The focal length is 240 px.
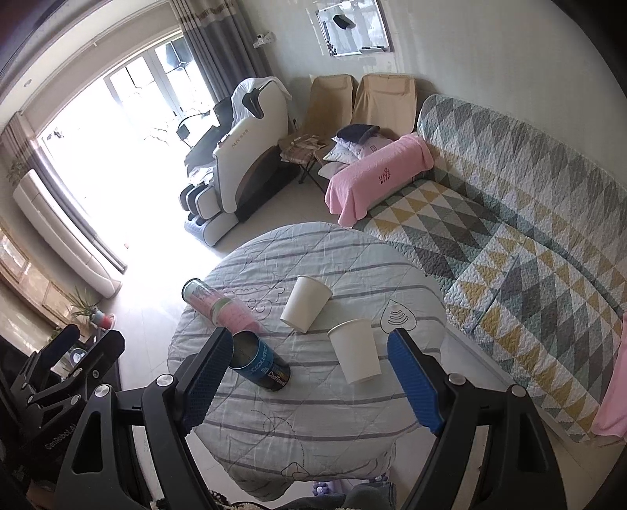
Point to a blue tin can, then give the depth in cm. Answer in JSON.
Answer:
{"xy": [259, 366], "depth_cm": 32.0}

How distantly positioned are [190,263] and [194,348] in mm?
1619

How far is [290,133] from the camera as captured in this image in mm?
2015

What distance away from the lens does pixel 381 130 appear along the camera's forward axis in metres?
1.36

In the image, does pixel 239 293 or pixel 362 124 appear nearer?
pixel 239 293

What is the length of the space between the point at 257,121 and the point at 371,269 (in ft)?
5.66

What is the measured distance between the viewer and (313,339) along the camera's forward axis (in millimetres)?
422

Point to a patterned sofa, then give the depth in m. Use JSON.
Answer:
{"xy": [510, 243], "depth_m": 0.764}

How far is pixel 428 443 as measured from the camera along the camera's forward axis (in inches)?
27.31

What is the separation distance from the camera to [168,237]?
7.565ft

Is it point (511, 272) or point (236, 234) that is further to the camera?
point (236, 234)

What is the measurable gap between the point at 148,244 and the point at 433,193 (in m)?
2.85

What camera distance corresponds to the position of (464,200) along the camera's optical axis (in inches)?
38.79

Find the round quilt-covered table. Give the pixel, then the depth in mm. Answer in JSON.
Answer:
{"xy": [314, 424], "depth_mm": 327}

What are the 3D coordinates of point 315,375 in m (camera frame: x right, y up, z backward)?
(0.011, -0.180, -0.381)

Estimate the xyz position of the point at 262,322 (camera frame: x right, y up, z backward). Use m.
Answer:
(-0.094, -0.109, -0.476)

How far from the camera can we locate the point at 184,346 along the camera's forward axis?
1.595 ft

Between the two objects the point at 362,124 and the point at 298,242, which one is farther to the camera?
the point at 362,124

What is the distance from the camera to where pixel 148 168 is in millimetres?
2190

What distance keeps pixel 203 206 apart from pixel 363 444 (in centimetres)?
183.6
